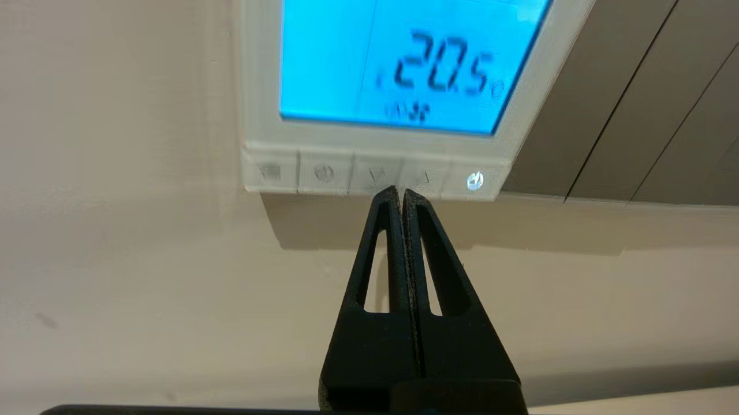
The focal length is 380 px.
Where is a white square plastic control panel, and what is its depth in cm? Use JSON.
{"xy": [257, 86], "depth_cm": 9.9}
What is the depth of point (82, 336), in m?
0.18
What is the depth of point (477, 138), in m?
0.12
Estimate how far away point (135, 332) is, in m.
0.18
